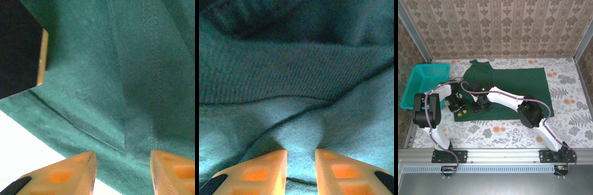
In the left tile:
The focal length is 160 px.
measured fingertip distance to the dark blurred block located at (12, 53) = 3.2 inches
